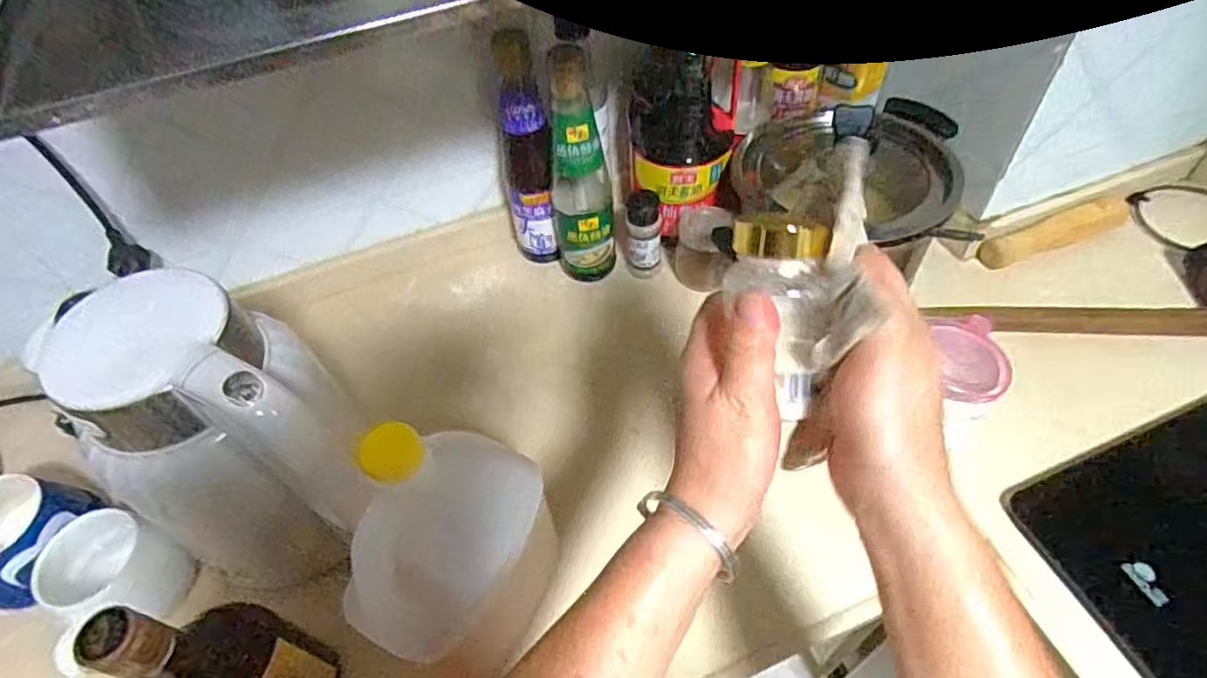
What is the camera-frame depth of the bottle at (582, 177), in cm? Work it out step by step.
Edge pixels: (563, 43), (593, 282)
Real span across the view ≈ 24.4 cm
Span in the image = √((593 - 563)² + (282 - 43)²) = 241 px
Focal length ≈ 650 px
Distance = focal length × real span / span in the image = 650 × 24.4 / 241 = 65.8 cm
